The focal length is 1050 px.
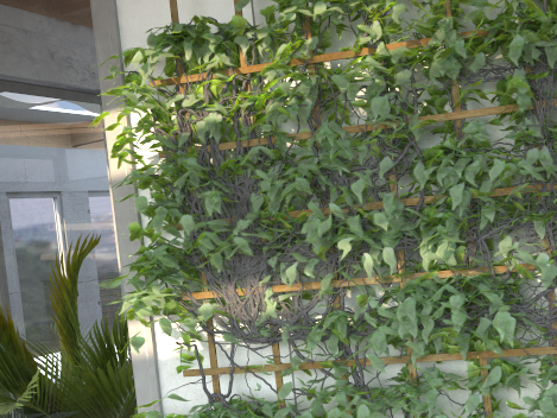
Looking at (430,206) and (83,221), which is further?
(83,221)

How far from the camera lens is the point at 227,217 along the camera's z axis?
3217 mm

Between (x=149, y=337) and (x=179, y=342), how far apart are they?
0.21 m

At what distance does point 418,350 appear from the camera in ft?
8.89

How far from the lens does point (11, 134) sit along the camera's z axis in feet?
11.5

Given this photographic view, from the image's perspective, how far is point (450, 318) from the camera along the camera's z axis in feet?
9.26

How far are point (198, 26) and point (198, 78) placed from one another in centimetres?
15

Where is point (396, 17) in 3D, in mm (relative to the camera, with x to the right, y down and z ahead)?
(306, -497, 2748)

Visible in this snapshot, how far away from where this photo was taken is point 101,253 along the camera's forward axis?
11.2 ft

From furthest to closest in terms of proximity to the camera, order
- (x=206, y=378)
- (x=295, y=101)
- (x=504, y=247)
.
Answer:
(x=206, y=378) → (x=295, y=101) → (x=504, y=247)

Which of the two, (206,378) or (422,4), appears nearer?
(422,4)

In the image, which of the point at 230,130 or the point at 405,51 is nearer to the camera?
the point at 405,51

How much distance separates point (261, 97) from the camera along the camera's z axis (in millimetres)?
2959

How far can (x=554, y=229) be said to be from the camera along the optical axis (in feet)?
9.17

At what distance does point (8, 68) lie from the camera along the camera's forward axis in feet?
11.5

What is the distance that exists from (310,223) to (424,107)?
0.44 meters

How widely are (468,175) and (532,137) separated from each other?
0.19 meters

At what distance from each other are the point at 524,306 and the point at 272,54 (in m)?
0.97

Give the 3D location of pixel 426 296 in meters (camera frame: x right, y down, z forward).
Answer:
(0.40, 0.23, 2.79)

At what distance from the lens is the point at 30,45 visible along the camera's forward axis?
11.4 ft

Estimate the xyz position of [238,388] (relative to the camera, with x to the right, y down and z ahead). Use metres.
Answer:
(-0.12, 0.55, 3.22)

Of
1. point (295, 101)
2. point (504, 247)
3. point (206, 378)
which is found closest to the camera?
point (504, 247)

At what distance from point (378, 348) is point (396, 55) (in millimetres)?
789
